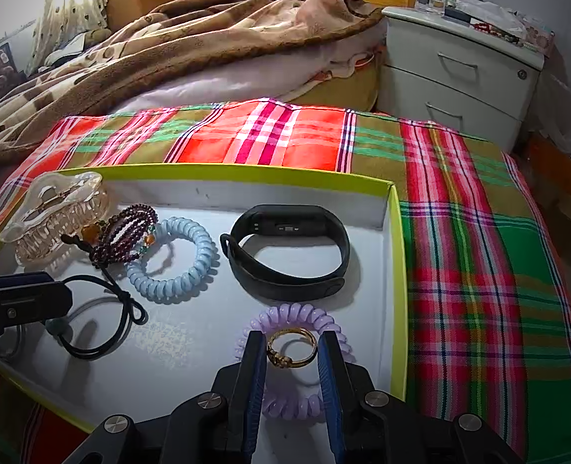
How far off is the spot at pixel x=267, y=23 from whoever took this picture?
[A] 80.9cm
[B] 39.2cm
A
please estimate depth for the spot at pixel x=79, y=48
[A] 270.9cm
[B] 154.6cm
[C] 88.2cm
B
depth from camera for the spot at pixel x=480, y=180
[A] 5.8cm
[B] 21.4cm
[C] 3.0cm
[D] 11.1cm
B
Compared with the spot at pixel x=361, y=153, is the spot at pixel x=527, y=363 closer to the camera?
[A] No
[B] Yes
B
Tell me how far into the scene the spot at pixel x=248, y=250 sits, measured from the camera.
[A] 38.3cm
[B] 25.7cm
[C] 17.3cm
C
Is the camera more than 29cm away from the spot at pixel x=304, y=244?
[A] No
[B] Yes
A
